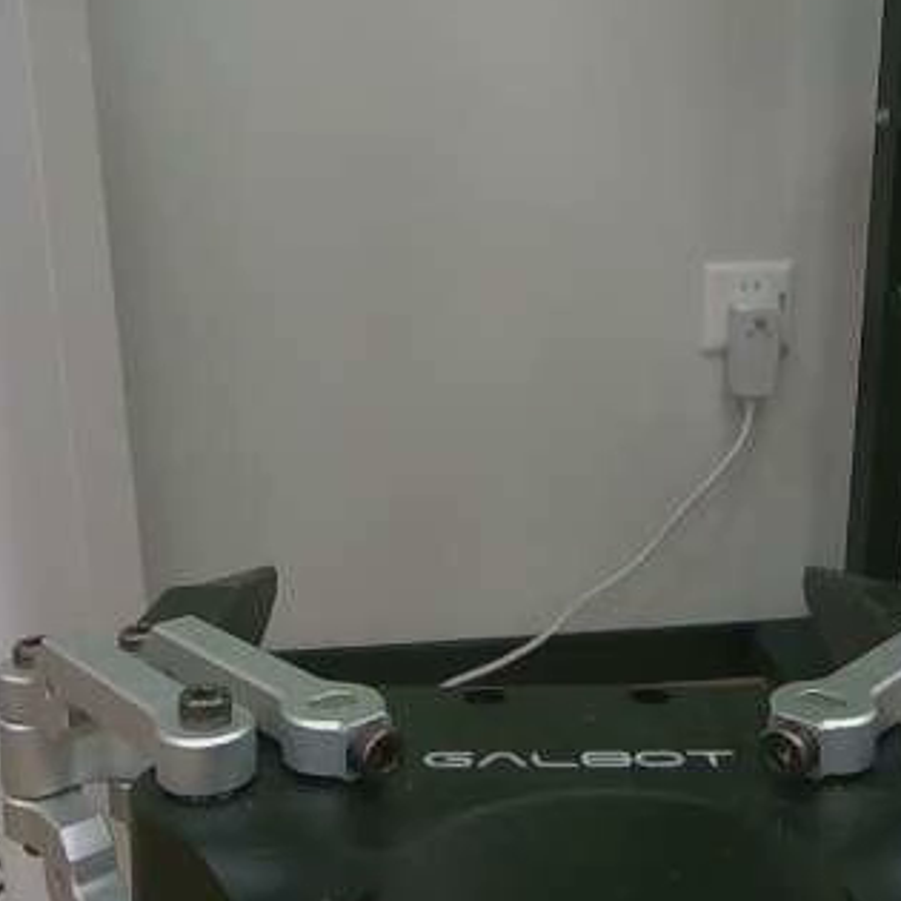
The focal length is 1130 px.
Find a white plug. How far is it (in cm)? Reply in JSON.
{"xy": [756, 327], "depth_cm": 103.2}
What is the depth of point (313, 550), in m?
1.083
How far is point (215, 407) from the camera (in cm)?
103.7
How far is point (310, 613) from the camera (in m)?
1.101
